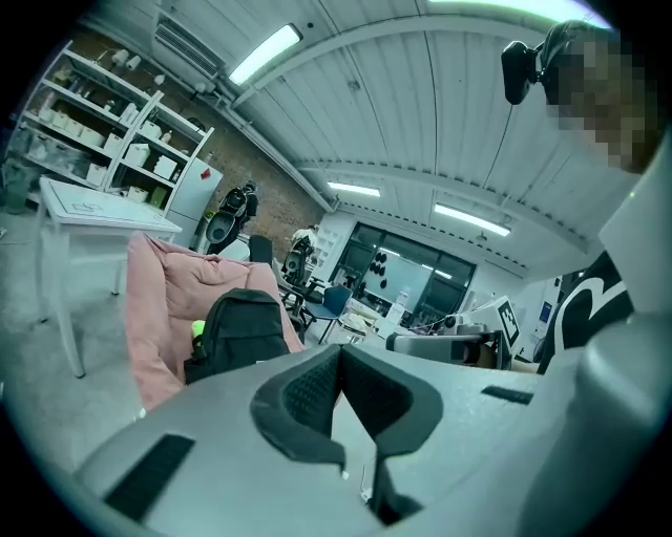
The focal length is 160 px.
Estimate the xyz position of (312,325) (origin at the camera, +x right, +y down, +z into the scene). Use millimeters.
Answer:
(-416, 972, 2565)

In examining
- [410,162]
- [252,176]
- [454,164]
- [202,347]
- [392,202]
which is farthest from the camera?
[392,202]

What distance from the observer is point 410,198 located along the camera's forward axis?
3082 mm

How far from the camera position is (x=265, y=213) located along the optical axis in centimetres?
367.5

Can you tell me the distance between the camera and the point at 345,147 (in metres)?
2.456

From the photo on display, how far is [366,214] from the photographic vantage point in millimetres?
4638

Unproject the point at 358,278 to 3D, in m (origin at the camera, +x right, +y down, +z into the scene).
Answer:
(0.640, 0.316, 4.720)

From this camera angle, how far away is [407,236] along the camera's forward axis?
4241 mm

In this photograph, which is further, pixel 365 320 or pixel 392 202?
pixel 392 202

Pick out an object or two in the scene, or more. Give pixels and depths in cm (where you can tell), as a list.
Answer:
- backpack (243,329): 40.2 cm
- pink seat (158,305)

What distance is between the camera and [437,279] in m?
3.759

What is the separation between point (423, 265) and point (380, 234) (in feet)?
5.111

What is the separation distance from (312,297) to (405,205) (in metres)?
2.960

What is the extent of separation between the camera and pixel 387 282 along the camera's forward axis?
436.1 centimetres

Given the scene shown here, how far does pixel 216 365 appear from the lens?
323 millimetres

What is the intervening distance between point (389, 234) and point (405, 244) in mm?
600

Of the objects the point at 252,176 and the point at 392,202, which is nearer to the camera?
the point at 252,176

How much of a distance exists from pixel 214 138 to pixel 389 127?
9.919ft
